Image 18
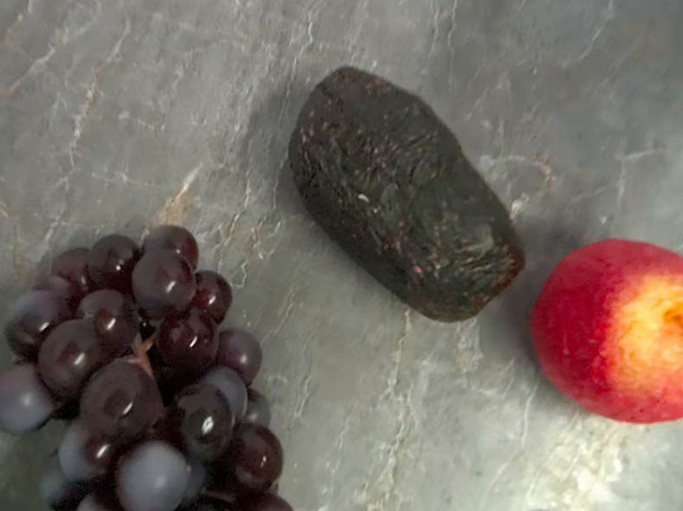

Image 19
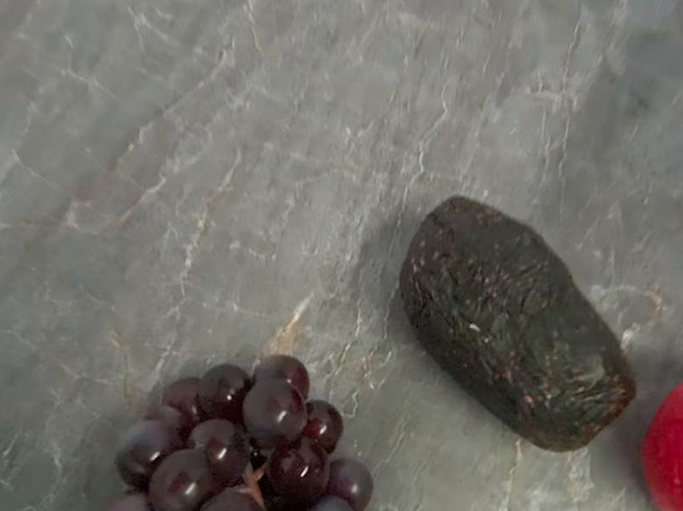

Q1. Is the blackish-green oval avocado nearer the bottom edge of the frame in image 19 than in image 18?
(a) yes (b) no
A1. (a)

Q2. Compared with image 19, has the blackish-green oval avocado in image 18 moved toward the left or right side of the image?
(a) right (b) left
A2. (b)

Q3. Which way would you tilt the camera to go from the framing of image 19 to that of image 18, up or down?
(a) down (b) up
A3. (a)

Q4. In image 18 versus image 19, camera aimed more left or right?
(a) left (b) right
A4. (b)

